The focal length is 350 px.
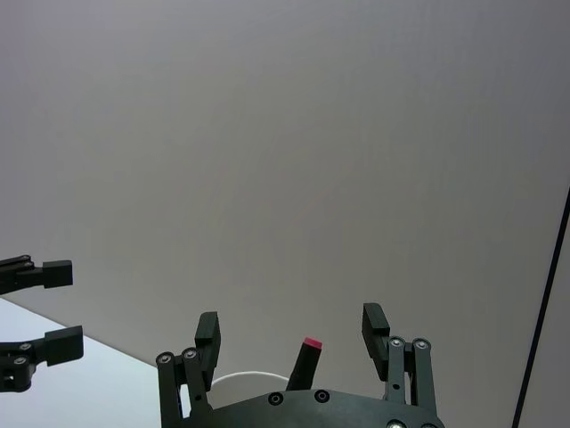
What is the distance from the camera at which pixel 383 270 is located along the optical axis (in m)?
0.321

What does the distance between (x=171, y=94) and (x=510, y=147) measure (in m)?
0.344

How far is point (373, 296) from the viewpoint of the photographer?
32.8cm

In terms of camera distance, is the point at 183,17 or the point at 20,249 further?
the point at 20,249

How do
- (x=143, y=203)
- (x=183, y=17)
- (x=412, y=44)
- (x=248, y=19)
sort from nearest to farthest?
1. (x=412, y=44)
2. (x=248, y=19)
3. (x=183, y=17)
4. (x=143, y=203)

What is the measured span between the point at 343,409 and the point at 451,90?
271 mm

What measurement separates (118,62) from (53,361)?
0.363 m

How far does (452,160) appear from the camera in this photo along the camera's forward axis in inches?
11.38

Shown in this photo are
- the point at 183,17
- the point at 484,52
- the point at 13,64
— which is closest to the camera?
the point at 484,52

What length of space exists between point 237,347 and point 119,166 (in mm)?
268

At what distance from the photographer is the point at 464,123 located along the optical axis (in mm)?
283

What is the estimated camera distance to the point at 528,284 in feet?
0.900

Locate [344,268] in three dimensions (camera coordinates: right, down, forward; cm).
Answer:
(5.9, 5.2, 33.7)

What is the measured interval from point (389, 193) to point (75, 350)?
0.857ft

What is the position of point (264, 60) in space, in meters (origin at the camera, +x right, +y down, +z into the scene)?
(-0.018, -0.155, 0.350)

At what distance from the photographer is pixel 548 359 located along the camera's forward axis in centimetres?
27.3

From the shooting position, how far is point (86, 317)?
495 mm

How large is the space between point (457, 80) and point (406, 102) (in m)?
0.041

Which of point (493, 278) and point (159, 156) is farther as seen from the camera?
point (159, 156)

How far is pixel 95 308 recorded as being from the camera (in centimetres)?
48.6

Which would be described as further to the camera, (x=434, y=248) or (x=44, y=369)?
(x=44, y=369)

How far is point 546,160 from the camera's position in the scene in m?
0.263

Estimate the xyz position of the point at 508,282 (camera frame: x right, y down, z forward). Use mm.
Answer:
(181, 55, 280)
